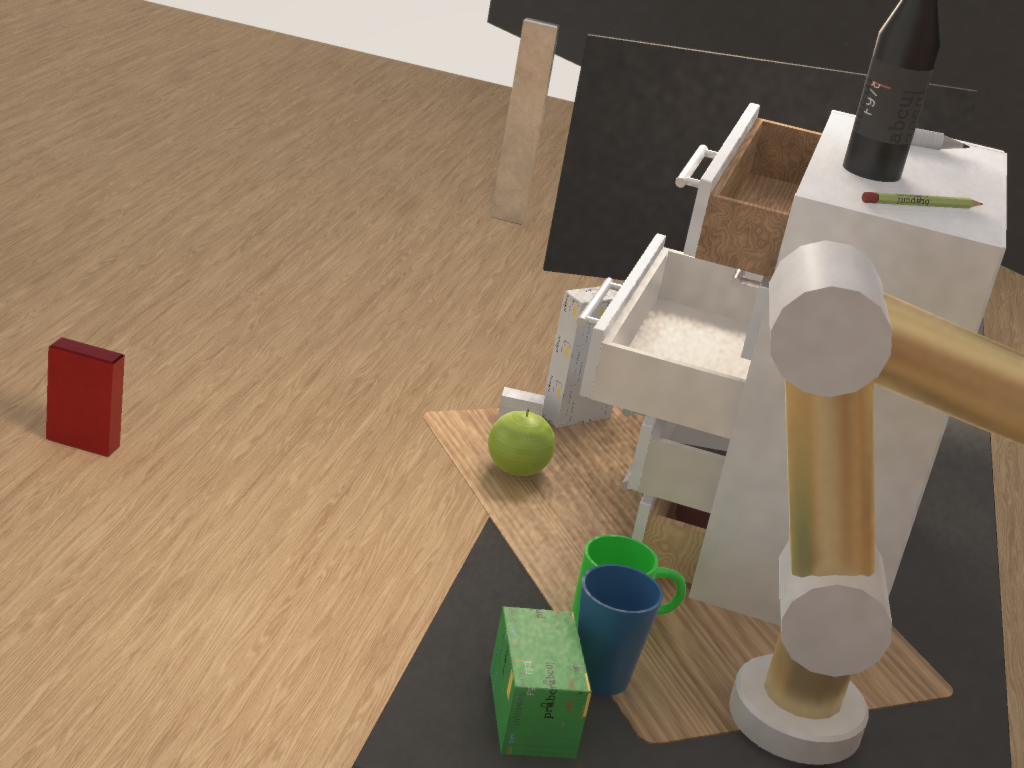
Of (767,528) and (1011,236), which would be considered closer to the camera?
(767,528)

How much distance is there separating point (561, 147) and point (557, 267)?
3.638 m

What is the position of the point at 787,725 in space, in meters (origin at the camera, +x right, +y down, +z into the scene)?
(0.257, 0.319, 1.413)

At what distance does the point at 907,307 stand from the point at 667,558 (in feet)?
1.533

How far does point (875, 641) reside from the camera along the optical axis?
136.2 centimetres

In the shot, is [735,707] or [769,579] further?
[769,579]

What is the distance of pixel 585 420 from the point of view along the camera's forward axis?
1957 millimetres

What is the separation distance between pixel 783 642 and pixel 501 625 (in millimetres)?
263

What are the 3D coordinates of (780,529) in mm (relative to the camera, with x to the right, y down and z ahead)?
(279, 151, 1575)

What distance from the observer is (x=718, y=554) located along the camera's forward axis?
1.608m

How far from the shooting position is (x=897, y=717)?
1.514 metres

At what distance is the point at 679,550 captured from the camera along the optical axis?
1637 mm

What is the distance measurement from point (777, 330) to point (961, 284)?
0.887 ft

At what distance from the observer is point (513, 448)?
1767 millimetres

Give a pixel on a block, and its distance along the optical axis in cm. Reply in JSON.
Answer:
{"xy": [520, 402], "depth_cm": 191.5}

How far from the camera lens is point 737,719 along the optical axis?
57.09 inches

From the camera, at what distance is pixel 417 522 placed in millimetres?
3177

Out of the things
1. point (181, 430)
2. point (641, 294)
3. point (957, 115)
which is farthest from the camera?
point (181, 430)

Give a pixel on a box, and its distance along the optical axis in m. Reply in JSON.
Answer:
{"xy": [539, 683], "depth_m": 1.342}
